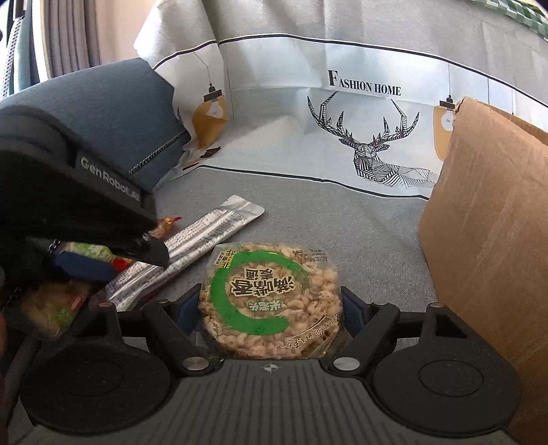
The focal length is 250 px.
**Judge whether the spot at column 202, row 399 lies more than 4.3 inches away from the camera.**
no

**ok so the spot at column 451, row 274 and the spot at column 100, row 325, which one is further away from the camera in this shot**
the spot at column 451, row 274

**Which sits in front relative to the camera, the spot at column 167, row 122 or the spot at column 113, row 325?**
the spot at column 113, row 325

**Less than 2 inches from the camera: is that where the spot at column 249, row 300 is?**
no

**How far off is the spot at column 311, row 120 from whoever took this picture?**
14.7 inches

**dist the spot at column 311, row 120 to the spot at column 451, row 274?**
12.3 inches

